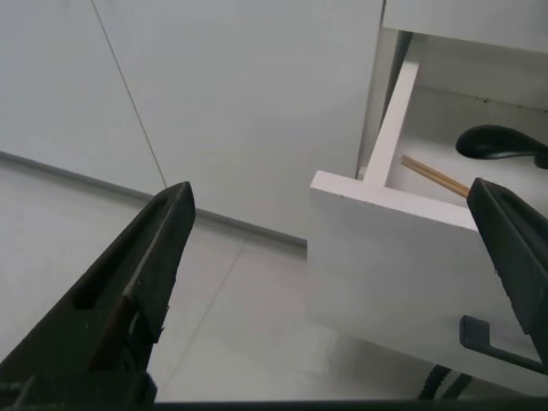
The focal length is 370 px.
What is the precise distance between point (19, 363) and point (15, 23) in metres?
0.689

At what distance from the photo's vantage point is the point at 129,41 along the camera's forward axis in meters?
0.525

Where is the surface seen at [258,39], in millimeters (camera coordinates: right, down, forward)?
(-19, -196, 445)

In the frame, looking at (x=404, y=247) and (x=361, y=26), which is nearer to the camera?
(x=404, y=247)

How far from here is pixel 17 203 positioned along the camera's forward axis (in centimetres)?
94.6

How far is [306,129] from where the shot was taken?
20.24 inches

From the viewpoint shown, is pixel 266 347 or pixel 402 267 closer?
pixel 402 267

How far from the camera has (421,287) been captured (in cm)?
27.2

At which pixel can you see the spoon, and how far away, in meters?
(502, 142), 0.317 meters

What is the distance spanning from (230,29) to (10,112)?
0.564 metres

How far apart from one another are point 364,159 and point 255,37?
213mm

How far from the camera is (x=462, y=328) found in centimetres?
27.3

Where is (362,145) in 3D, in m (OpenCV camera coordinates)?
(0.119, -0.082, 0.501)

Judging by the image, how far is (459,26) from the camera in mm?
350

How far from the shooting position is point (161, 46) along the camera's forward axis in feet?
1.670

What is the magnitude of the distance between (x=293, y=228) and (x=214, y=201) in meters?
0.162

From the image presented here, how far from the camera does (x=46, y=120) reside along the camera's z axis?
2.439ft

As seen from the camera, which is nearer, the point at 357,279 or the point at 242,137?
the point at 357,279
